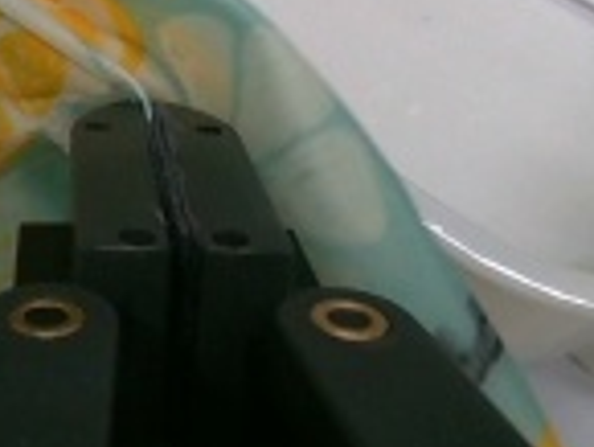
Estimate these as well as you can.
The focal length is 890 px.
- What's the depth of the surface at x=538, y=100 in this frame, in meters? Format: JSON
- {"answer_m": 0.154}
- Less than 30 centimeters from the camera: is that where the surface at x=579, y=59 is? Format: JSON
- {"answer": true}
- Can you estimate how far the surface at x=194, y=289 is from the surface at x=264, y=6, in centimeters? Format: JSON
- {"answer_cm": 8.6}
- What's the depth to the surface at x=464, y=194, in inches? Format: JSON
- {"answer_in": 5.7}
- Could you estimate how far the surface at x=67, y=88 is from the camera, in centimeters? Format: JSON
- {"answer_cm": 10.0}
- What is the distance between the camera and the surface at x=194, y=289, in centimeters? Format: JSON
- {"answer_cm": 7.8}
